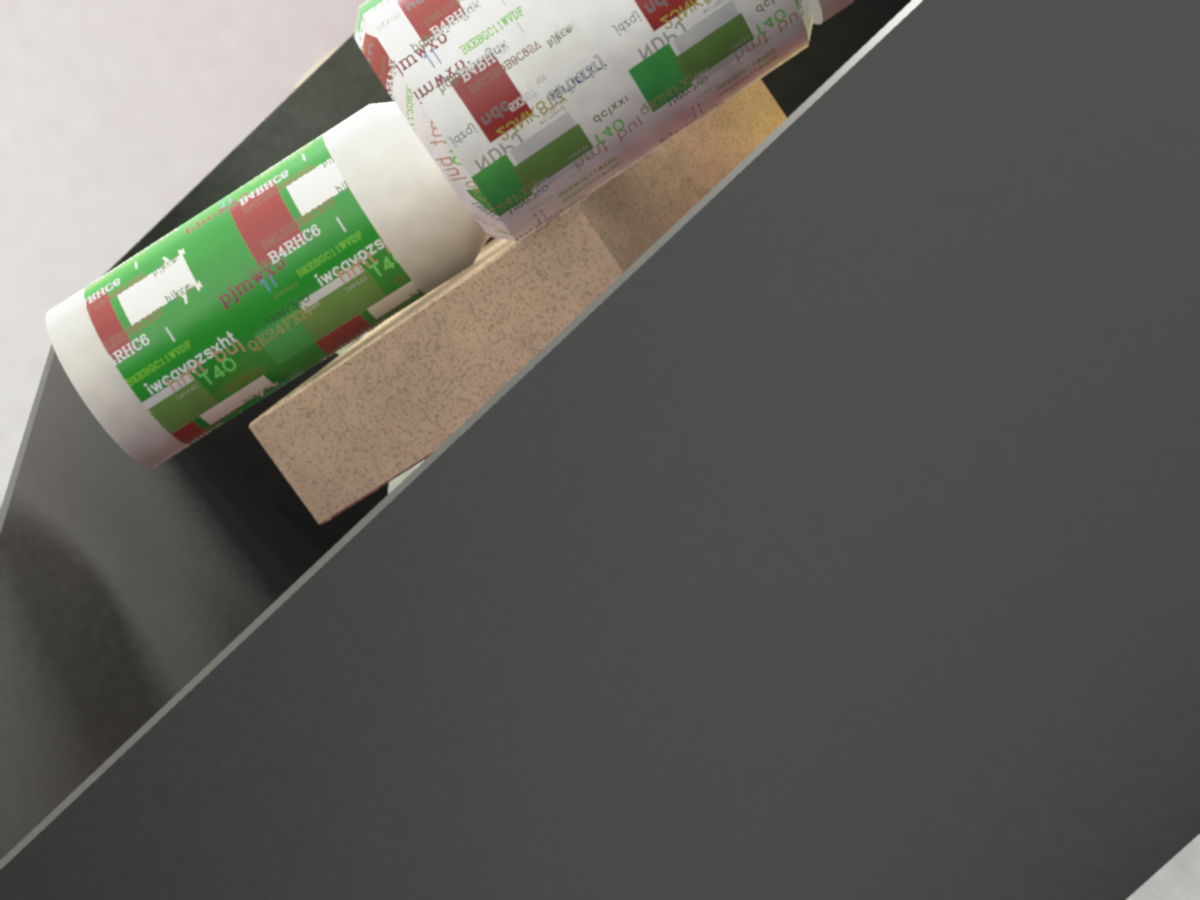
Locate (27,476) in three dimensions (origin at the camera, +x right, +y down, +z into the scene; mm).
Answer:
(-195, 9, 735)

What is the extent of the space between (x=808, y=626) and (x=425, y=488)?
0.262ft

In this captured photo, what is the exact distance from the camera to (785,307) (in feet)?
1.304

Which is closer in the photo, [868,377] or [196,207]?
[868,377]

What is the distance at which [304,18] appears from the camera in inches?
172.01

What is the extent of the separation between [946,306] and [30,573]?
35.9 centimetres

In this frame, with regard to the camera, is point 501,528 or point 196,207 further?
point 196,207

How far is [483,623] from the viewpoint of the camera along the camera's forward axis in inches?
15.93

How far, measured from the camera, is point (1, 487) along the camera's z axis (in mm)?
3710

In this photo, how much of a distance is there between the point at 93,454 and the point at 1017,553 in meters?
0.489

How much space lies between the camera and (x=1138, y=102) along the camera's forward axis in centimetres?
39.8

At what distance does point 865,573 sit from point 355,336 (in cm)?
33.7

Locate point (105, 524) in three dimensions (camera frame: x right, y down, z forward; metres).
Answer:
(-0.176, 0.026, 0.767)

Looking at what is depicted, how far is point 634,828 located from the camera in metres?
0.422

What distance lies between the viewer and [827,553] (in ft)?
1.354

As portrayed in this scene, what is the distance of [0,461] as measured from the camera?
12.208 ft
